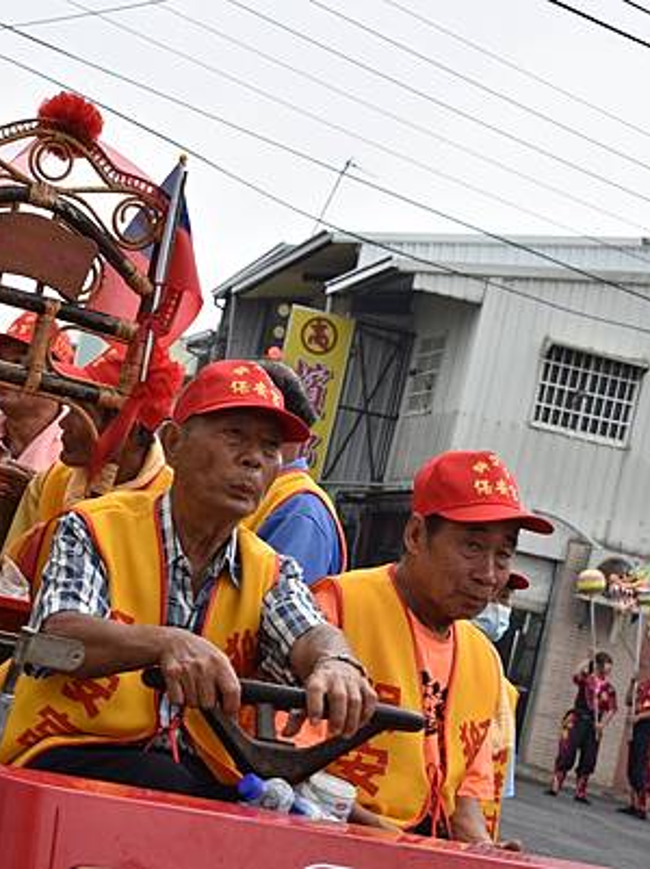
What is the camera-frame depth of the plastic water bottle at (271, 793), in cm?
405.1
